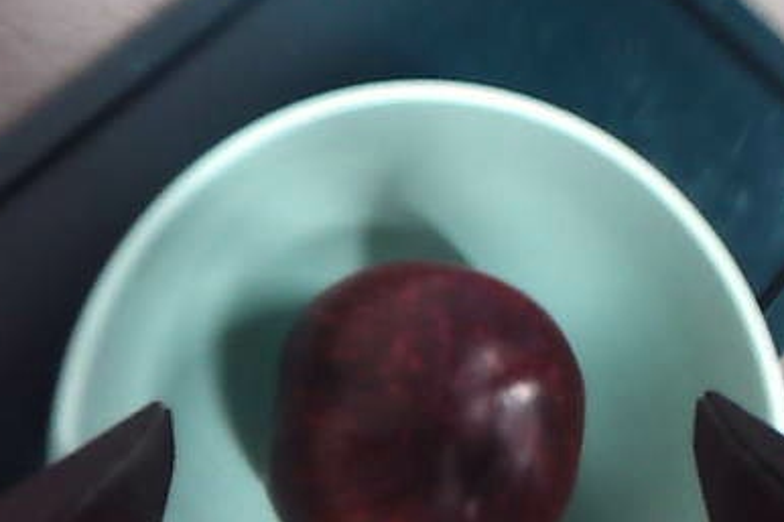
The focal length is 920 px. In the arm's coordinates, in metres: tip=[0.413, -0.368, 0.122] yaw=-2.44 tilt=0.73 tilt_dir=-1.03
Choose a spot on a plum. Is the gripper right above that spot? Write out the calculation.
Plum: pixel (427, 431)
Going straight down, the gripper lands at: (421, 446)
Gap right in the picture ≈ 0.001 m
Gap up in the picture ≈ 0.003 m
Picture right, in the arm's axes = (cos(yaw), sin(yaw)) = (cos(-2.44), sin(-2.44)) = (-0.764, -0.645)
Picture up, in the arm's axes = (-sin(yaw), cos(yaw)) = (0.645, -0.764)
Move = gap right · picture right + gap up · picture up = 0.001 · (-0.764, -0.645) + 0.003 · (0.645, -0.764) = (0.001, -0.003) m
Goal = tip + move = (0.413, -0.368) + (0.001, -0.003) = (0.414, -0.371) m
Length of the move = √(0.001² + (-0.003)²) = 0.003 m
Lined up (within 0.02 m)? 0.003 < 0.02, so yes
